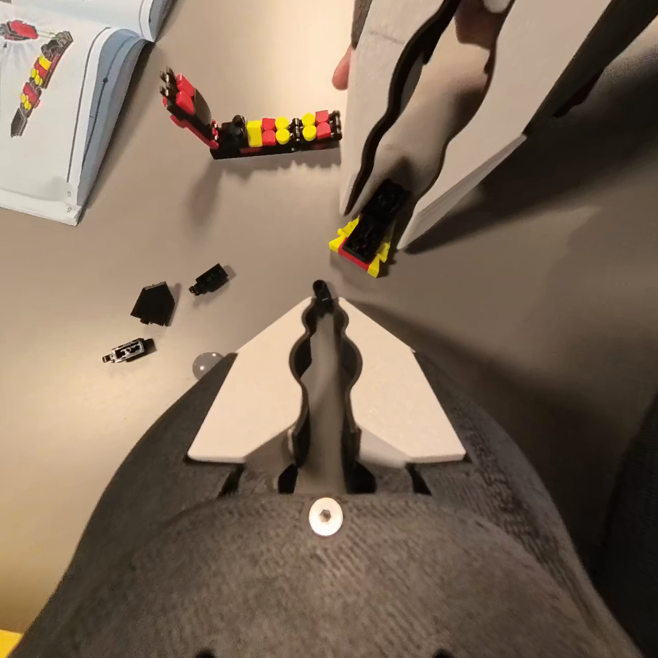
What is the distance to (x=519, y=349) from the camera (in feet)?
0.491

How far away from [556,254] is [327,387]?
149 millimetres

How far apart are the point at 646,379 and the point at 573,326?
0.145 ft

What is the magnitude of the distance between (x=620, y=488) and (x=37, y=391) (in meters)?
0.308

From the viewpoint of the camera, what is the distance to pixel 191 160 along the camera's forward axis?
0.170 m

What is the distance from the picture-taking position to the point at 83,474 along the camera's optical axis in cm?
14.5

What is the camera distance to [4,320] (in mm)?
158

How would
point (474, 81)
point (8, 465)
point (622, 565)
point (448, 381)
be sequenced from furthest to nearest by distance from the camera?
1. point (474, 81)
2. point (8, 465)
3. point (622, 565)
4. point (448, 381)

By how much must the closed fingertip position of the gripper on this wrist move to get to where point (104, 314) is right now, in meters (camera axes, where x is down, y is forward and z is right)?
(0.007, 0.005, -0.128)

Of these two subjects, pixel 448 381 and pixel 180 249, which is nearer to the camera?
pixel 448 381

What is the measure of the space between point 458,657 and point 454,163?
14.0 cm

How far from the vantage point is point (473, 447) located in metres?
0.066

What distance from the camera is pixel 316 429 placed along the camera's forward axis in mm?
146

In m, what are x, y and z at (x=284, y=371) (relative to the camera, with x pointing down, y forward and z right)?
(0.013, 0.088, -0.014)

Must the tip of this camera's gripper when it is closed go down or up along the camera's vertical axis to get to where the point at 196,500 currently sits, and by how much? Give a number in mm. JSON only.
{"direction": "down", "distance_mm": 50}

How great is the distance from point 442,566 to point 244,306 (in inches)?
5.51

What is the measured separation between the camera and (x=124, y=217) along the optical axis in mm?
166

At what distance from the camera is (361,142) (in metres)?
0.123

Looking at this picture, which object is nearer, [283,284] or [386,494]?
[386,494]

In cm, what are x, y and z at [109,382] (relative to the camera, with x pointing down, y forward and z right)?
(3.0, 15.2, -12.1)

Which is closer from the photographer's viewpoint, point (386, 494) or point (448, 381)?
point (386, 494)

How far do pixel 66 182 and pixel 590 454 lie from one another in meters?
0.323

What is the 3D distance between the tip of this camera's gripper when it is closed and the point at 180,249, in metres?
0.094

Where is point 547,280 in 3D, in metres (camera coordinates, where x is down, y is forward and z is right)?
(-0.027, 0.155, 0.123)

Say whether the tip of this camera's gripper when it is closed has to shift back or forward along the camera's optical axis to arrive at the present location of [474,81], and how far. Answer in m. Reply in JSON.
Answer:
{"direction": "forward", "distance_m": 0.022}

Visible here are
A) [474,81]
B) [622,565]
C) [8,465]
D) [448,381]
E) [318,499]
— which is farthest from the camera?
[474,81]

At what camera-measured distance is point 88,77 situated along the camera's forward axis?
0.156 metres
